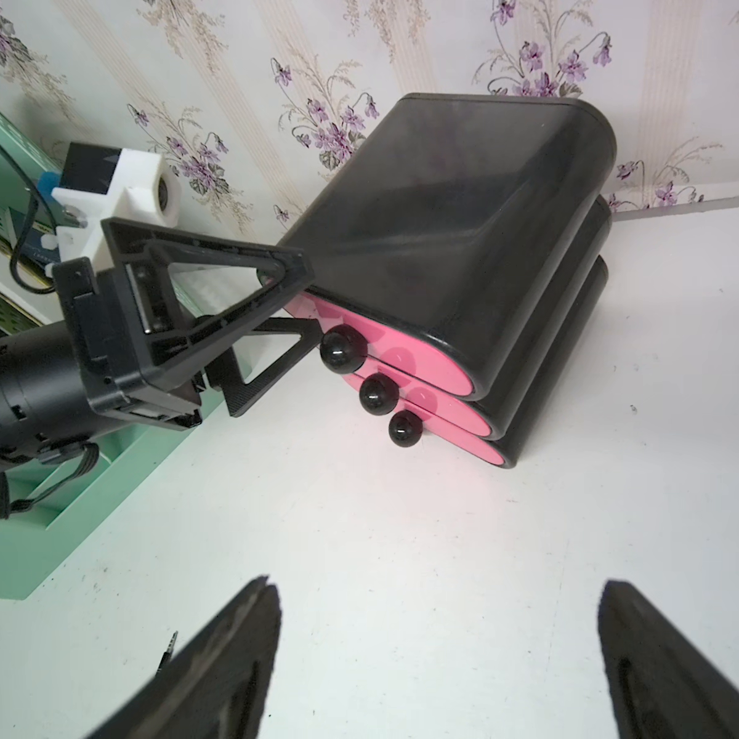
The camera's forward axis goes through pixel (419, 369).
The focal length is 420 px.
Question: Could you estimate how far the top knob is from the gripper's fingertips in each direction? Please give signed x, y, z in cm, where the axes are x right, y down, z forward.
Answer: -5.5, -6.0, 15.7

